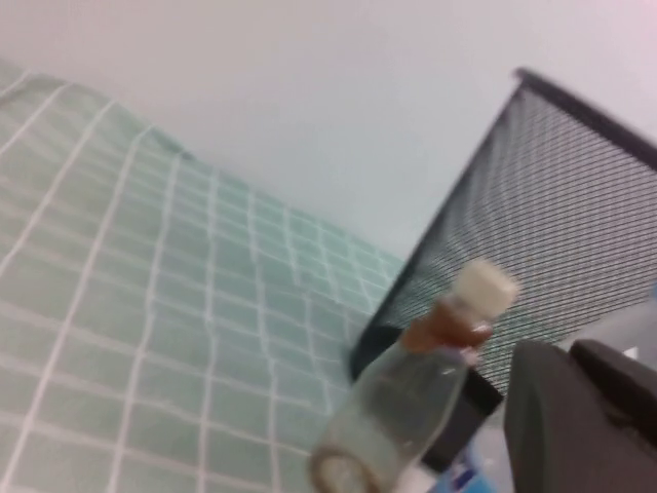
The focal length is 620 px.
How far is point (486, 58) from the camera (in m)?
0.75
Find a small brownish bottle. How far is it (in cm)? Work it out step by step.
Pixel: (397, 408)
Edges: (378, 359), (452, 409)
Size in the image = sqrt((452 - 378)^2 + (409 - 359)^2) = 89 px
Physical size ≈ 5.7 cm
Depth = focal length * physical size / size in the image = 620 * 5.7 / 89 = 39.7 cm
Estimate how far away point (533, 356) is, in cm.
9.8
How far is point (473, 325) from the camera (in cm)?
34.4
